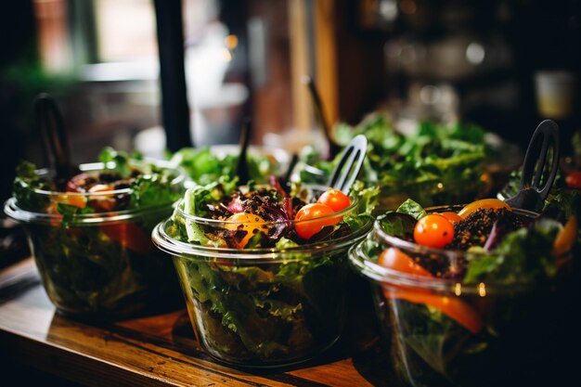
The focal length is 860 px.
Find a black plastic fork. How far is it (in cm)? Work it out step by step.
Pixel: (537, 167)
Edges: (525, 209), (552, 121)
Size in the image = √((552 - 525)² + (209 - 121)²) = 92 px
Actual size ≈ 5.8 cm
Depth = focal length × actual size / size in the image = 860 × 5.8 / 92 = 54.2 cm
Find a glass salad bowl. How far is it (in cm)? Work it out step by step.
Pixel: (422, 161)
Edges: (300, 157), (519, 164)
Size in the image = √((519 - 300)² + (164 - 157)²) = 219 px
Actual size ≈ 18.4 cm
Depth = focal length × actual size / size in the image = 860 × 18.4 / 219 = 72.3 cm
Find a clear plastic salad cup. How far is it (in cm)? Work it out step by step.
Pixel: (262, 285)
Edges: (154, 242), (345, 300)
Size in the image = √((345 - 154)² + (300 - 242)²) = 200 px
Actual size ≈ 12.6 cm
Depth = focal length × actual size / size in the image = 860 × 12.6 / 200 = 54.2 cm
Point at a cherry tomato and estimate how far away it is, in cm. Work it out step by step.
Pixel: (401, 262)
Edges: (380, 254), (432, 276)
Size in the image = √((432 - 380)² + (276 - 254)²) = 56 px
Actual size ≈ 3.2 cm
Depth = focal length × actual size / size in the image = 860 × 3.2 / 56 = 49.1 cm
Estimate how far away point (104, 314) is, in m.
0.65
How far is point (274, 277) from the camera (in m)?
0.53
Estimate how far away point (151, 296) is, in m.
0.66
